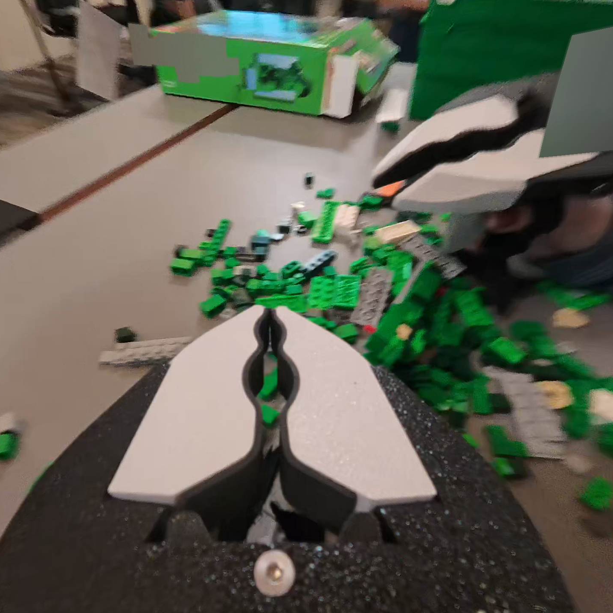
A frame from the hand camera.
From this vantage point, how far off is the green box at (273, 67)?
[a] 68.3 cm [b] 48.4 cm [c] 96.5 cm [d] 34.3 cm
Answer: b
Let me know the depth of pixel (173, 611).
[a] 2.4 cm [b] 4.1 cm [c] 6.8 cm
Answer: b
What's the camera's distance to the grey bench at (47, 279)?
[a] 50.5 cm [b] 35.1 cm [c] 24.4 cm
Answer: c
Which object lies further away from the lens, pixel (362, 253) or pixel (457, 474)?
[a] pixel (362, 253) [b] pixel (457, 474)
Answer: a
